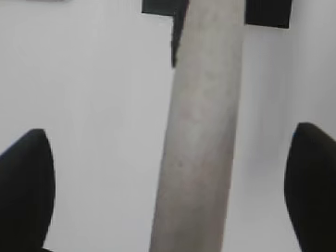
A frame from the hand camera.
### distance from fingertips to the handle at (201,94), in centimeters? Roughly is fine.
3 cm

